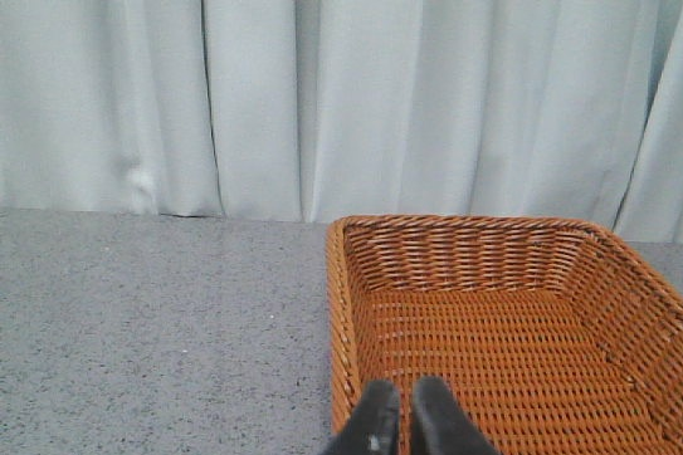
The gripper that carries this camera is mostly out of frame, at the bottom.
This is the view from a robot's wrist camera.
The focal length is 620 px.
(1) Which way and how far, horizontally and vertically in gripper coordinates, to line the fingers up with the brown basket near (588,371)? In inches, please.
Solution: 5.3 inches to the right, then 5.6 inches down
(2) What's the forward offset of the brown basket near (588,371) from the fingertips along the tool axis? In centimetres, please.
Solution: 28.5 centimetres
